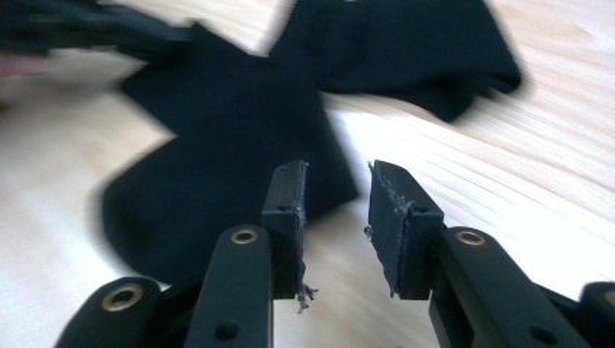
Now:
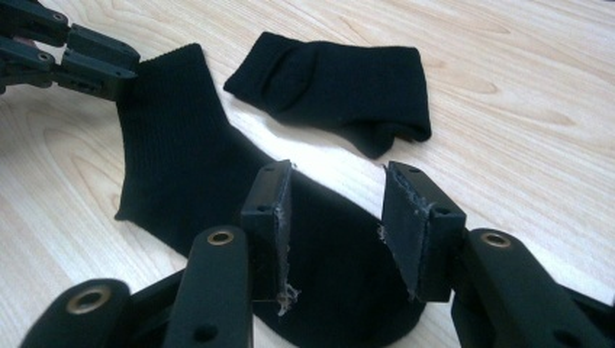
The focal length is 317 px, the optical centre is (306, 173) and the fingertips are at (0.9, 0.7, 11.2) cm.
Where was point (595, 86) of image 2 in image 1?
out of view
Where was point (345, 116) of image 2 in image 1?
[413, 76]
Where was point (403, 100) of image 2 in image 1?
[481, 50]
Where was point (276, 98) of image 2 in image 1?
[328, 62]
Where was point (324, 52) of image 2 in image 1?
[375, 8]
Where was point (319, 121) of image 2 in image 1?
[381, 87]
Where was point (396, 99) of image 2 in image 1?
[474, 51]
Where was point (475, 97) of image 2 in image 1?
[564, 46]
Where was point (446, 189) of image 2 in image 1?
[543, 153]
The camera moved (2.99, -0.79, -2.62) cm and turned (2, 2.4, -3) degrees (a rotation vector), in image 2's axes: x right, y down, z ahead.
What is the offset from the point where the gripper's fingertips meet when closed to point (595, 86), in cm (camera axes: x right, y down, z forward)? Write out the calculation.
In image 1: out of view, so can't triangulate
Estimated depth ≈ 22.3 cm
Right of the camera ≈ 20.5 cm
Down from the camera ≈ -6.2 cm
Offset = (right, down, depth) - fingertips = (20.5, -6.2, 22.3) - (0.9, 0.7, 11.2) = (19.6, -6.9, 11.1) cm
Would closing now pinch that exact spot? no
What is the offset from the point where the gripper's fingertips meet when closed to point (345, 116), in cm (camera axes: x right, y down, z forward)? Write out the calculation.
In image 1: (413, 76)
Lens distortion: small
Corrected for the turn = (413, 76) rotated by (-2, -2.4, 3) degrees = (402, 94)
Disparity in x = 402 - 345 = 57 px
Pixels from centre = 402 - 306 = 96 px
Depth = (focal length · move right - pixels from centre · move ahead) / disparity = (317 · 2.99 - 96 · (-2.62)) / 57 = (947.83 - (-251.52)) / 57 = 1199.35 / 57 = 21.0 cm
Right of the camera = (x - centre x) · depth / focal length = (345 - 306) · 21.0 / 317 = 2.6 cm
Down from the camera = (y - centre y) · depth / focal length = (116 - 173) · 21.0 / 317 = -3.8 cm
Offset = (right, down, depth) - fingertips = (2.6, -3.8, 21.0) - (0.9, 0.7, 11.2) = (1.7, -4.5, 9.8) cm
Would closing now pinch that exact spot? no
